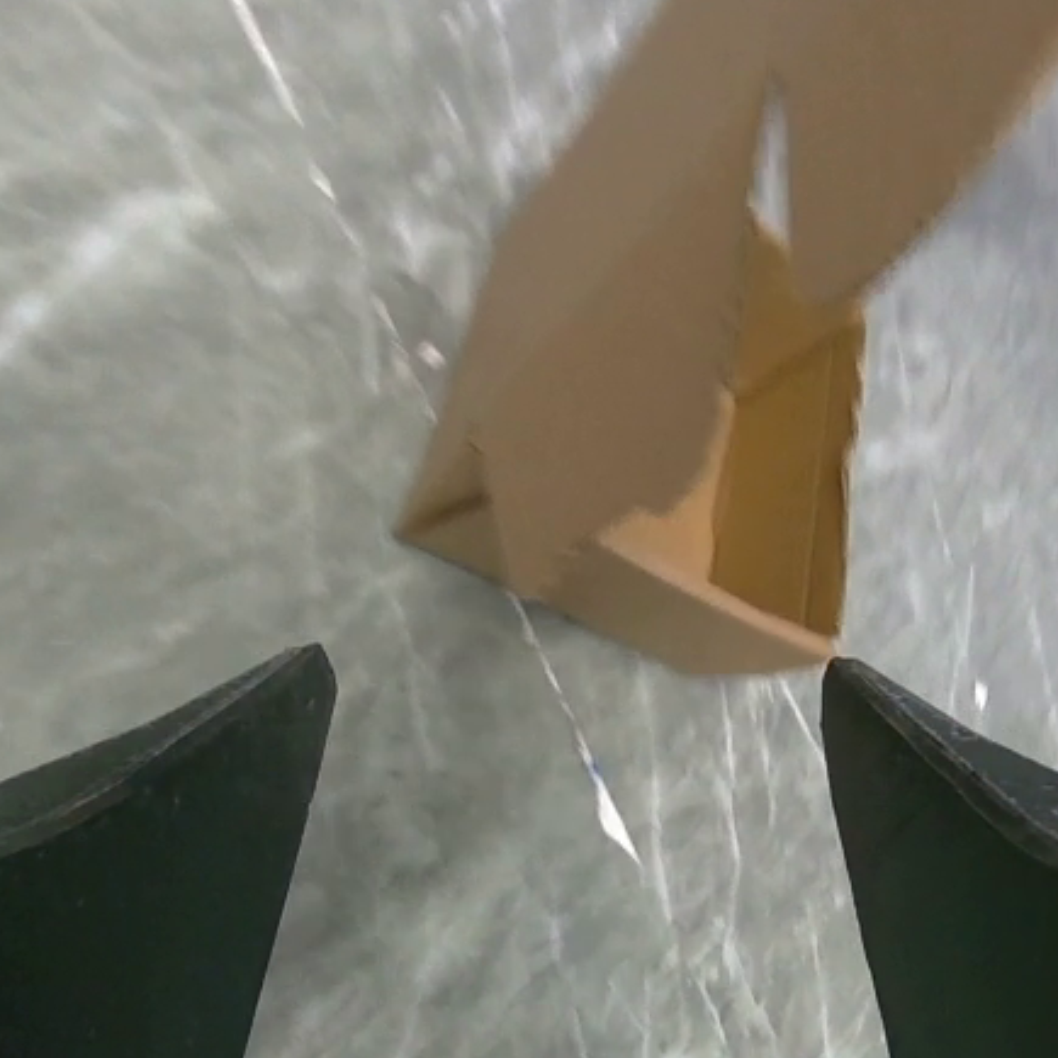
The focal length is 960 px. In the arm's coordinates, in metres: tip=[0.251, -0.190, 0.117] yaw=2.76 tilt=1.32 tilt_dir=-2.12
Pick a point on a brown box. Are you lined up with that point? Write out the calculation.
Brown box: pixel (638, 458)
Spot straight below the gripper: (352, 768)
Offset right in the picture ≈ -0.004 m
Offset up in the picture ≈ 0.026 m
Picture right, in the arm's axes = (cos(yaw), sin(yaw)) = (cos(2.76), sin(2.76)) = (-0.928, 0.372)
Picture up, in the arm's axes = (-sin(yaw), cos(yaw)) = (-0.372, -0.928)
Move = offset right × picture right + offset up × picture up = -0.004 × (-0.928, 0.372) + 0.026 × (-0.372, -0.928) = (-0.006, -0.026) m
Target = tip + move = (0.251, -0.190) + (-0.006, -0.026) = (0.245, -0.216) m
Distance to move = √((-0.006)² + (-0.026)²) = 0.027 m
Lined up (within 0.02 m)? 0.027 ≥ 0.02, so no
